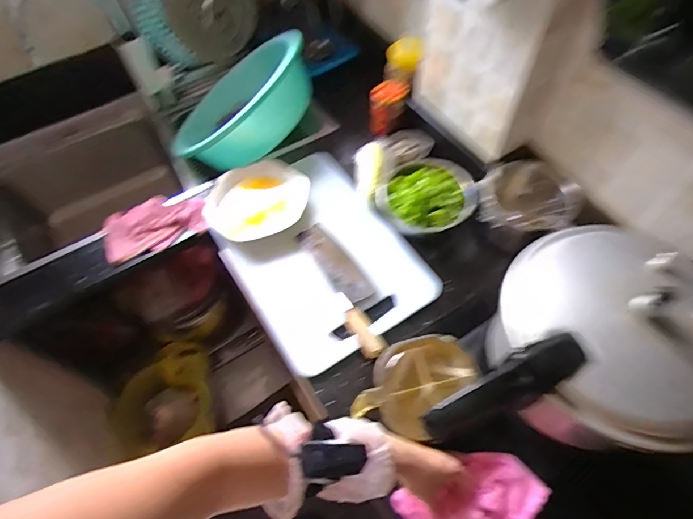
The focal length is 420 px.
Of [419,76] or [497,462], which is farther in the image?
[419,76]

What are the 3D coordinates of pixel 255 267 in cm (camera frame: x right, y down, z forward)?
(-17.9, 1.6, 83.3)

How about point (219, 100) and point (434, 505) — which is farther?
point (219, 100)

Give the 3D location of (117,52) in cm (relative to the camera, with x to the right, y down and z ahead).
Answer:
(-50.5, -45.6, 93.2)

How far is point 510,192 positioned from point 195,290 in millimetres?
833

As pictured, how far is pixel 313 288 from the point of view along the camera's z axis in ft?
2.589

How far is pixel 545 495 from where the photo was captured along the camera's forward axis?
22.75 inches

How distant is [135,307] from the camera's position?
3.589ft

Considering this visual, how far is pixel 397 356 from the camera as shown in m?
0.631

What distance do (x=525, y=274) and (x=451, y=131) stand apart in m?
0.463

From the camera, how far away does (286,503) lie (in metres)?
0.440

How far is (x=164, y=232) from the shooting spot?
86.9 cm

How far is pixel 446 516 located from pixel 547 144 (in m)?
0.629

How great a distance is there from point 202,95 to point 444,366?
0.940 metres

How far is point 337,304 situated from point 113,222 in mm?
502

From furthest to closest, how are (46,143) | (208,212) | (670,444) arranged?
1. (46,143)
2. (208,212)
3. (670,444)

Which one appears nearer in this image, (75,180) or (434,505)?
(434,505)

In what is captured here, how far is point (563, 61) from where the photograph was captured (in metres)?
0.648

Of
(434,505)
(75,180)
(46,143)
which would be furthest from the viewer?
(75,180)

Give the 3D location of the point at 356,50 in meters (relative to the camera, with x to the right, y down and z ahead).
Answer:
(0.026, -0.552, 1.113)

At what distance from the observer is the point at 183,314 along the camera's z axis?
3.850ft

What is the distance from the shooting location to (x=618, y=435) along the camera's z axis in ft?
1.428

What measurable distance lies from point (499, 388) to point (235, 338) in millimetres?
1130
